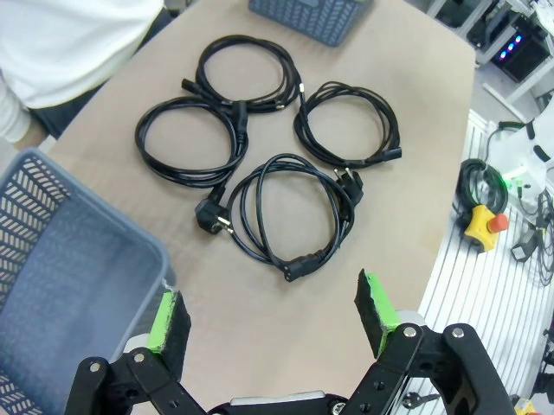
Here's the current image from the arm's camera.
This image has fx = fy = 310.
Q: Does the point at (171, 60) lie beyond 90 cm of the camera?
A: No
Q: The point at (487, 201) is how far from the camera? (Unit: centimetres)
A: 66.2 cm
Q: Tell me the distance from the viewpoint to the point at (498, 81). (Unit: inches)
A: 79.5 in
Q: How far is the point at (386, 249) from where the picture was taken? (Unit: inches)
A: 16.9 in
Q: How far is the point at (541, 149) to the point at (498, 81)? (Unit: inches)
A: 84.0 in
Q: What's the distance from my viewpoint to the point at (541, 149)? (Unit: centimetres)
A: 54.8 cm
